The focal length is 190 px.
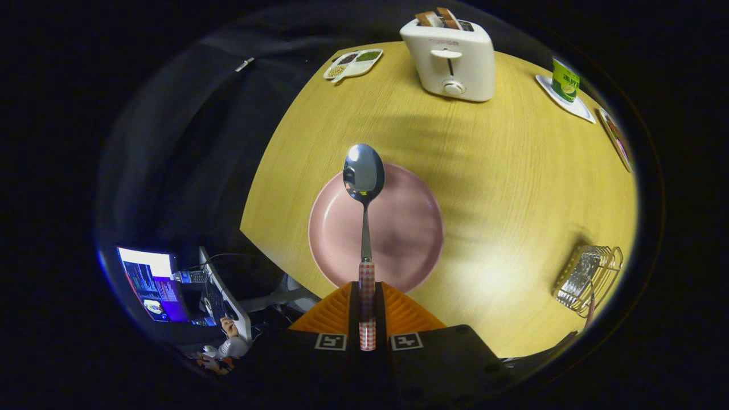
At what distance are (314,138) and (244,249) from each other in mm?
928

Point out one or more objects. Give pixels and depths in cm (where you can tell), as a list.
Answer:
- checked-handled metal spoon (364,217)
- round pink plate (410,228): 25.2 cm
- white square saucer (581,108)
- green can (565,81)
- small divided white dish (353,64)
- white two-slot toaster (450,60)

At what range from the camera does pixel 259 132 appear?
0.71 m

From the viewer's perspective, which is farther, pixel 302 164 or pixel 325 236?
pixel 302 164

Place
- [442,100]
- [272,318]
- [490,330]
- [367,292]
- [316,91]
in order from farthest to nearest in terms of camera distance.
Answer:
1. [272,318]
2. [316,91]
3. [442,100]
4. [490,330]
5. [367,292]

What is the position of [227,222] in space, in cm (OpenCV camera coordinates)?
(-73.9, 5.9, 77.5)

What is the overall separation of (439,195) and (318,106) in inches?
15.05

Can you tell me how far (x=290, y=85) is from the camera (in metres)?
0.65

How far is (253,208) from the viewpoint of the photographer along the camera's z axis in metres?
0.45

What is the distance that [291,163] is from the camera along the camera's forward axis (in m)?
0.39

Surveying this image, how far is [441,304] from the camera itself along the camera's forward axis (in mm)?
215

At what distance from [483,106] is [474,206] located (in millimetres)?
205

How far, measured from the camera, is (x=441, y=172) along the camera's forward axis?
9.76 inches

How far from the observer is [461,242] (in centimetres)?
22.3

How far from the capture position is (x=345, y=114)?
34.1 cm

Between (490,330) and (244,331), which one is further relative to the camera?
(244,331)

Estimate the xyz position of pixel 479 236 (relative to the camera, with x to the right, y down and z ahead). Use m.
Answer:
(0.145, 0.035, 0.212)

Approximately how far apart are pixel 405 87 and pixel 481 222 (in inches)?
12.80
